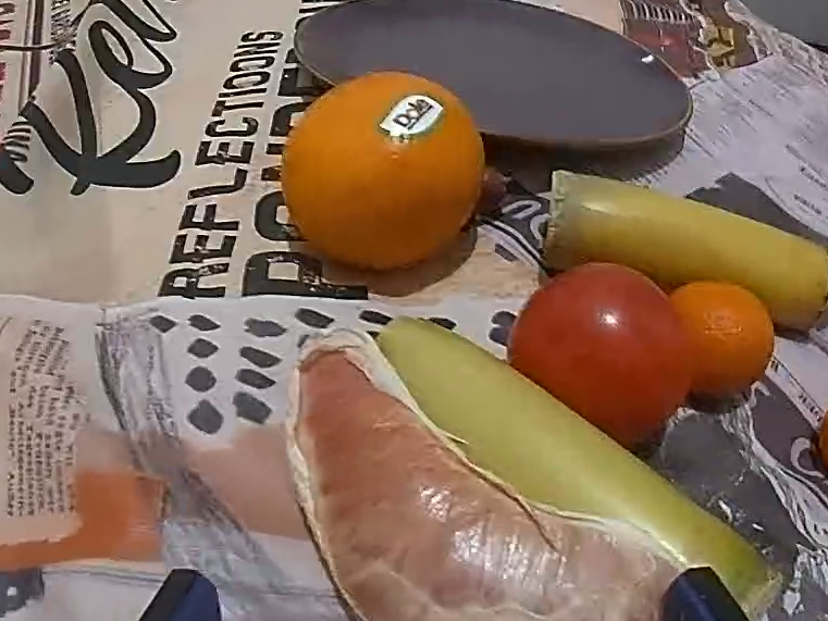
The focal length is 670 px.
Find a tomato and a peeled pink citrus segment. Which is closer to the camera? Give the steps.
Tomato: at (603, 340), depth ~ 15.6 cm
Peeled pink citrus segment: at (524, 605), depth ~ 11.9 cm
Comparison: 11.9 < 15.6
Closer to the camera: peeled pink citrus segment
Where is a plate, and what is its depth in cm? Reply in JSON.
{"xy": [536, 75], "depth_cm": 31.4}
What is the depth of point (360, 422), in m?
0.141
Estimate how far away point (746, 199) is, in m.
0.275
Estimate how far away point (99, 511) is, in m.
0.149
